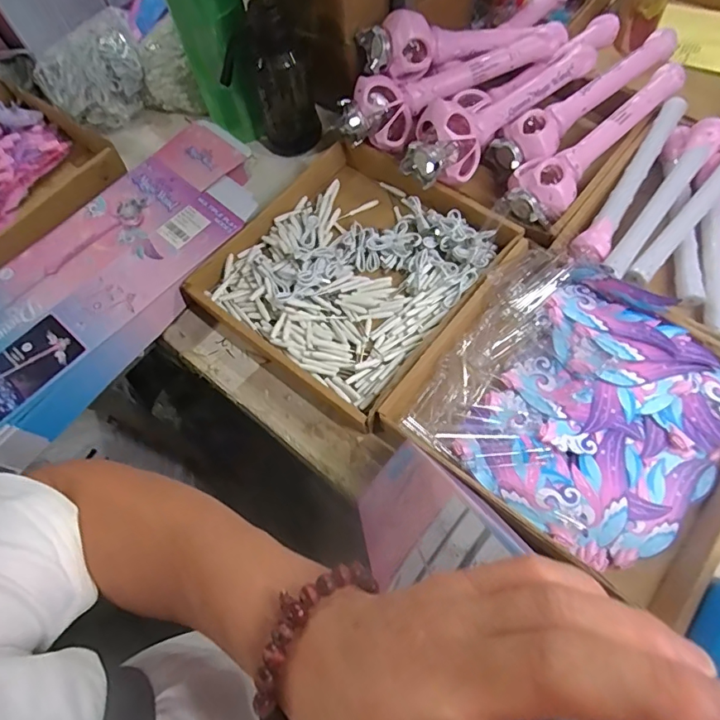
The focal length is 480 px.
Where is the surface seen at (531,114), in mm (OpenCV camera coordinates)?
(272, -389, 754)

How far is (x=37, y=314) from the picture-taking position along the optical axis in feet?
2.14

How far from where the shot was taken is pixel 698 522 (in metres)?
0.56

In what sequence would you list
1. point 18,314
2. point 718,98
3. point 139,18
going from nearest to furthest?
point 18,314 → point 718,98 → point 139,18

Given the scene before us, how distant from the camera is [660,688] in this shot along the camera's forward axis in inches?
4.50

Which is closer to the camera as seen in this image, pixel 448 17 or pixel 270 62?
pixel 270 62

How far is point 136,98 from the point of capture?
91.6 centimetres

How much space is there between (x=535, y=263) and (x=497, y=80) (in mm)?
367

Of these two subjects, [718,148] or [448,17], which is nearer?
[718,148]

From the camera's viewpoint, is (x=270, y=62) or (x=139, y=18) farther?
(x=139, y=18)

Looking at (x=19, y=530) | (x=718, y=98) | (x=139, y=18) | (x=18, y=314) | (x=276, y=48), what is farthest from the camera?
(x=139, y=18)

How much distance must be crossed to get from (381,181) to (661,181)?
0.43 meters

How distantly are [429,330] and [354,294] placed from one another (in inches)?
5.11

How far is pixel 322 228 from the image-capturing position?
2.520 ft

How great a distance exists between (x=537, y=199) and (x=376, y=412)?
0.40m

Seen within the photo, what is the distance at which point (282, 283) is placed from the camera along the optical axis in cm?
70.8

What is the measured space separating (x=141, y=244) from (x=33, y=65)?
2.064 ft

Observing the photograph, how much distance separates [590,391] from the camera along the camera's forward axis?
1.945 ft

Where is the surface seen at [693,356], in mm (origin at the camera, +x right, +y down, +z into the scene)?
(424, -5, 606)

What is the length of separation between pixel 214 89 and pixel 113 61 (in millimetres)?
193

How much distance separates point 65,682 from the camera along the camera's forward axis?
20.8cm

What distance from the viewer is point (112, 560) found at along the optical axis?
10.35 inches

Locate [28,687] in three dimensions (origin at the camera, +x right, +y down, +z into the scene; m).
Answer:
(-0.133, 0.132, 0.192)
